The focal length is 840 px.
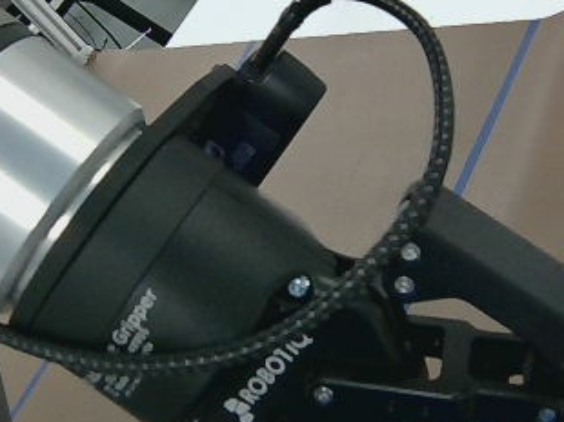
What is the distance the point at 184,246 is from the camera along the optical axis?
0.233m

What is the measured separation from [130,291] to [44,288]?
0.024 meters

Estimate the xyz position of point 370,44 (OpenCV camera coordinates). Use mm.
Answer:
(101, -190, 952)

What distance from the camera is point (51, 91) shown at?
0.789 feet

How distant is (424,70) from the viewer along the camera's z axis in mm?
868

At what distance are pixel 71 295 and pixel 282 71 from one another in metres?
0.100

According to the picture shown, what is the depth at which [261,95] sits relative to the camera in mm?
278

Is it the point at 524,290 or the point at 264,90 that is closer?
the point at 524,290

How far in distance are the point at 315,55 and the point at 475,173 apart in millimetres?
323

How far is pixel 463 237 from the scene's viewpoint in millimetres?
240

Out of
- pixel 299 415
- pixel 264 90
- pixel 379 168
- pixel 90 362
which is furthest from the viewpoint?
pixel 379 168

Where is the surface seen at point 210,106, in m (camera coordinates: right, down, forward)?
(-0.024, -0.035, 0.276)

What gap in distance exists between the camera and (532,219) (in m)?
0.684

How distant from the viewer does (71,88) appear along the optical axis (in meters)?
0.244

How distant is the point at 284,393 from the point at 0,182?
10.1 centimetres

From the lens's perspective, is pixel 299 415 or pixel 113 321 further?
pixel 299 415

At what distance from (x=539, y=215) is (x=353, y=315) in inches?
18.86

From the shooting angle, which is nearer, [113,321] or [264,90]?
[113,321]

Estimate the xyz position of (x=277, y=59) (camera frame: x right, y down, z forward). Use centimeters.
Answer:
(-0.1, -5.0, 27.4)

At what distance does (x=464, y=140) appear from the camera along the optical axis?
77.8 centimetres

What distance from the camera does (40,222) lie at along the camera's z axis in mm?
229

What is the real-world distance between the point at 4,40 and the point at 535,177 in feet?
1.793

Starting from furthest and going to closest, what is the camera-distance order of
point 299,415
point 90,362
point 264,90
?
point 264,90
point 299,415
point 90,362
